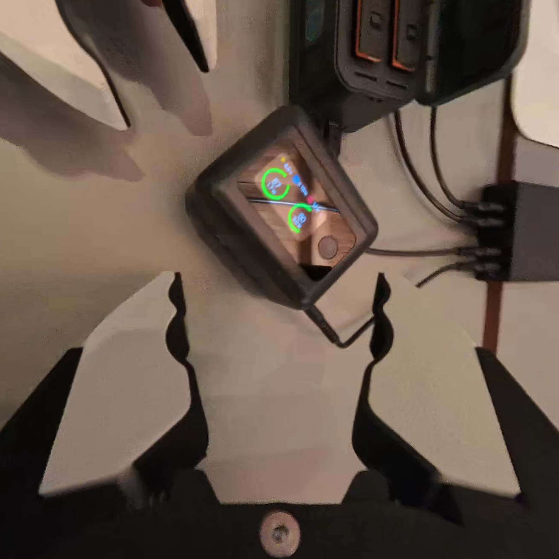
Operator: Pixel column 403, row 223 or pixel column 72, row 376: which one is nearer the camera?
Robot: pixel column 72, row 376
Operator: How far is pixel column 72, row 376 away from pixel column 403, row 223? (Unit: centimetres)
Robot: 20.9 cm
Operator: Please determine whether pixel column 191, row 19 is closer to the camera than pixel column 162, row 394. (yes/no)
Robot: no
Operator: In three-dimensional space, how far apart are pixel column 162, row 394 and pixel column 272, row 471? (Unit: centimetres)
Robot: 16.0 cm
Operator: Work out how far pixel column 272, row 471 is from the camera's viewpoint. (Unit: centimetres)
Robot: 20.3 cm
